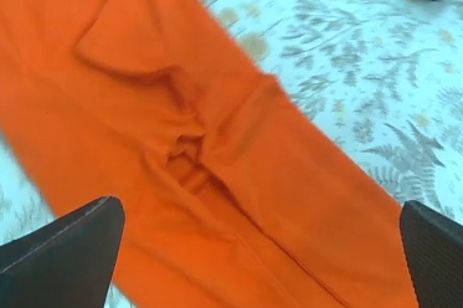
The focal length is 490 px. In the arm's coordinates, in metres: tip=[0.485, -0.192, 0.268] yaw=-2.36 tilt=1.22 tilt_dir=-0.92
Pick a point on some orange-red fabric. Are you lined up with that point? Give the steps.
Orange-red fabric: at (262, 255)
Spot straight below the gripper: (148, 271)
Error right in the image ≈ 0.092 m
Error up in the image ≈ 0.016 m
Image right, in the arm's axes = (cos(yaw), sin(yaw)) = (cos(-2.36), sin(-2.36)) = (-0.710, -0.704)
Image up, in the arm's axes = (-sin(yaw), cos(yaw)) = (0.704, -0.710)
Move = error right * image right + error up * image up = 0.092 * (-0.710, -0.704) + 0.016 * (0.704, -0.710) = (-0.054, -0.076) m
Target = tip + move = (0.485, -0.192) + (-0.054, -0.076) = (0.431, -0.268) m
Length of the move = sqrt((-0.054)^2 + (-0.076)^2) = 0.093 m
Lined up (within 0.02 m)? 0.093 >= 0.02, so no
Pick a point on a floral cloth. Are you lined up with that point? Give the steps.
Floral cloth: at (433, 93)
Spot straight below the gripper: (148, 271)
Error right in the image ≈ 0.285 m
Error up in the image ≈ 0.195 m
Image right, in the arm's axes = (cos(yaw), sin(yaw)) = (cos(-2.36), sin(-2.36)) = (-0.710, -0.704)
Image up, in the arm's axes = (-sin(yaw), cos(yaw)) = (0.704, -0.710)
Move = error right * image right + error up * image up = 0.285 * (-0.710, -0.704) + 0.195 * (0.704, -0.710) = (-0.065, -0.339) m
Target = tip + move = (0.485, -0.192) + (-0.065, -0.339) = (0.420, -0.531) m
Length of the move = sqrt((-0.065)^2 + (-0.339)^2) = 0.345 m
Lined up (within 0.02 m)? 0.345 >= 0.02, so no
